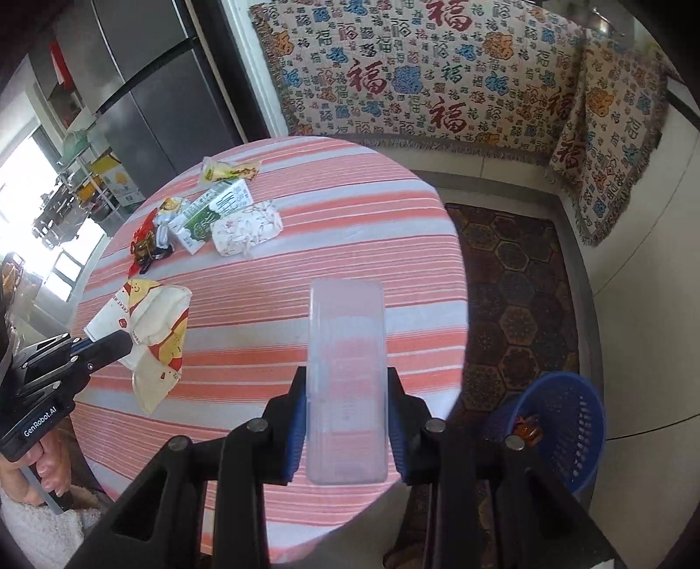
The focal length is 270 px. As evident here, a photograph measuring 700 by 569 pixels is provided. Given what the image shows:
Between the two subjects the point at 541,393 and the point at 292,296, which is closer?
the point at 292,296

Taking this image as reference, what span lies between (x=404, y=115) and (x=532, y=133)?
0.427 meters

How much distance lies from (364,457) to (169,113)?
1.211 metres

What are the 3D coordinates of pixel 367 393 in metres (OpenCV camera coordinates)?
(0.008, 0.036, 0.101)

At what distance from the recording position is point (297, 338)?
0.801 ft

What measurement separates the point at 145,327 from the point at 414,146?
92.0cm

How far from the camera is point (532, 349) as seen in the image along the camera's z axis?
24.90 inches

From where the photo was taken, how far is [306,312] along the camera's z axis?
256 mm

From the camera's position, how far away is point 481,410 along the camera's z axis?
0.598 metres

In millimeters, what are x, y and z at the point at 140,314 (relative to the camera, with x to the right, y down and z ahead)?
(-133, 9, 137)

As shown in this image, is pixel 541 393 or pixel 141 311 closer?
pixel 141 311

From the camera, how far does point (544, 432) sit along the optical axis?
463mm

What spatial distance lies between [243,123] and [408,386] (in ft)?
3.169

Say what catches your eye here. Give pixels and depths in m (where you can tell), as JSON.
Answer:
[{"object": "clear plastic box", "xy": [346, 372]}, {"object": "blue basket", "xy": [564, 429]}, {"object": "patterned cloth", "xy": [437, 79], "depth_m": 0.540}]

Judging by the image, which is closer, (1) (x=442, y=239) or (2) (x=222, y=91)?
(1) (x=442, y=239)

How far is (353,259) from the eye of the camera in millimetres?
279

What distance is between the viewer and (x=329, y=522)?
0.543 ft

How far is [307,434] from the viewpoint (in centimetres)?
9.5
